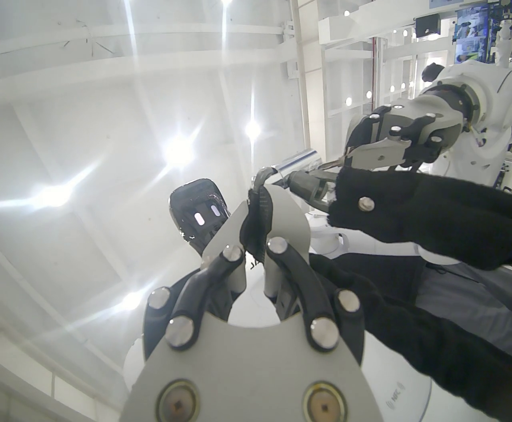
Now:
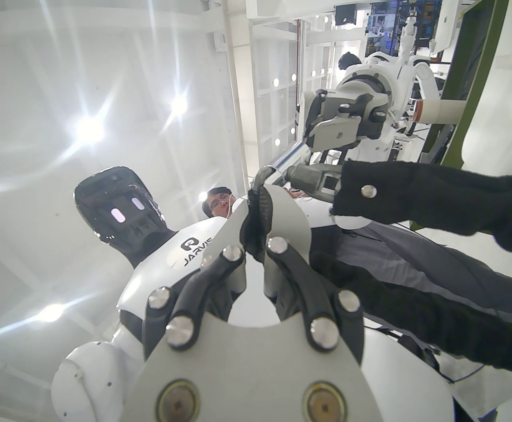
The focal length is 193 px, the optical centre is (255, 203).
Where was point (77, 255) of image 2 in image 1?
[159, 254]
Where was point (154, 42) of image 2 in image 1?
[235, 77]
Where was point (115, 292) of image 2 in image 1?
hidden
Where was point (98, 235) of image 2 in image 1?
[182, 234]
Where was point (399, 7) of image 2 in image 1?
[491, 11]
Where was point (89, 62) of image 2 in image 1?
[184, 97]
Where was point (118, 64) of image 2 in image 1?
[206, 98]
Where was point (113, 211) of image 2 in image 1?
[196, 215]
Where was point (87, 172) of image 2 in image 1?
[175, 186]
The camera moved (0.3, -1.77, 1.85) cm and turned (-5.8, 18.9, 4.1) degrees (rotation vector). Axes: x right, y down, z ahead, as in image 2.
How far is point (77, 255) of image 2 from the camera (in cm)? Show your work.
Same point in image 1: (159, 254)
Lens distortion: too large to triangulate
Depth by eye ≈ 312.6 cm
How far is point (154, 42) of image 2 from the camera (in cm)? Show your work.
Same point in image 1: (235, 77)
Lens distortion: too large to triangulate
Depth by eye ≈ 329.9 cm
